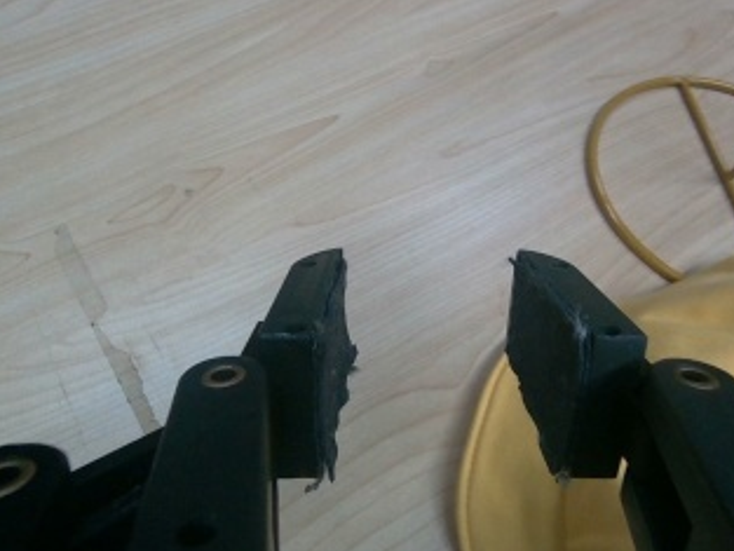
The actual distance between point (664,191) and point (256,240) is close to 9 inches.
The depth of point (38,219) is 10 inches.
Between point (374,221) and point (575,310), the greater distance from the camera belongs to point (374,221).
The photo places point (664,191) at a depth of 11 inches.
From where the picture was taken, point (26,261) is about 10 inches away.
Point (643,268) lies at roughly 10 inches from the camera.
